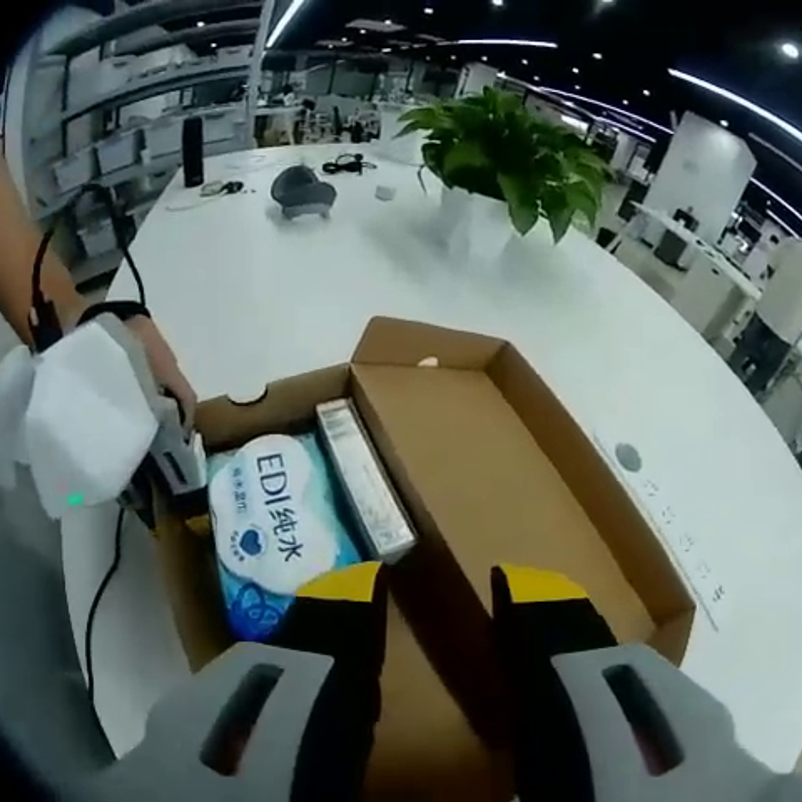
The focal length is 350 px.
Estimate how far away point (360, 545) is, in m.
0.206
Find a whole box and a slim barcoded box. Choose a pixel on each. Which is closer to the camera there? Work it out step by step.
Whole box: at (500, 480), depth ≈ 23.6 cm
Slim barcoded box: at (375, 505), depth ≈ 20.5 cm
Compare the depths: 20.5 < 23.6
Closer to the camera: slim barcoded box
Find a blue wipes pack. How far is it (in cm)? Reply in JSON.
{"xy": [281, 535], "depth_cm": 18.3}
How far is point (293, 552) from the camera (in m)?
0.179
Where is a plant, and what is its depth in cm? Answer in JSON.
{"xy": [490, 149], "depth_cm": 41.6}
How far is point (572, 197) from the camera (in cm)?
43.3
